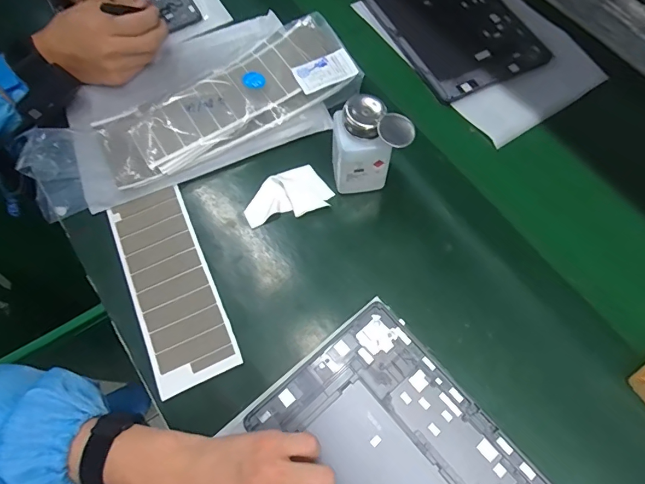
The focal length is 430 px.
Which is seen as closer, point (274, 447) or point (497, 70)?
point (274, 447)

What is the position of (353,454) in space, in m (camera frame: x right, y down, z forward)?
(0.027, 0.184, 0.374)

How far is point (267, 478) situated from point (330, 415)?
9.7 cm

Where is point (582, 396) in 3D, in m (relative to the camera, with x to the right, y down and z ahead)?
(0.236, 0.140, 0.390)

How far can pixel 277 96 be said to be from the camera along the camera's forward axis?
48.6 cm

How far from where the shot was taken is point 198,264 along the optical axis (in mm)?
441

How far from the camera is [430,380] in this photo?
1.291 ft

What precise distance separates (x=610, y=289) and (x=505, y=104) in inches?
9.64

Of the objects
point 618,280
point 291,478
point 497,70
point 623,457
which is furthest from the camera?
point 497,70

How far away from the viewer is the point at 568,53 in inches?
21.74

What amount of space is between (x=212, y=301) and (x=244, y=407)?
106mm

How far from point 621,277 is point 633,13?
14.83 inches

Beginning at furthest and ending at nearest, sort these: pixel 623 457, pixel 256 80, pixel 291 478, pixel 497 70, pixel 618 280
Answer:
1. pixel 497 70
2. pixel 256 80
3. pixel 618 280
4. pixel 623 457
5. pixel 291 478

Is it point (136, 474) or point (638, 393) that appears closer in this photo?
point (136, 474)

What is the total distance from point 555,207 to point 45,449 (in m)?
0.521

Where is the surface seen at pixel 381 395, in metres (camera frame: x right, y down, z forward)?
(0.053, 0.138, 0.388)

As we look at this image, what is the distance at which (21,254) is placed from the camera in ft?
2.472

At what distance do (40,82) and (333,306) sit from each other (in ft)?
1.343

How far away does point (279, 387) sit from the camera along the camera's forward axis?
0.393m

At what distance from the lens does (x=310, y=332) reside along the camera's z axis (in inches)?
16.16

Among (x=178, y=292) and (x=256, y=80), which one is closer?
(x=178, y=292)

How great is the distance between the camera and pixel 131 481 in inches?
12.86

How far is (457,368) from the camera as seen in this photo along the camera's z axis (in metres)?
0.399
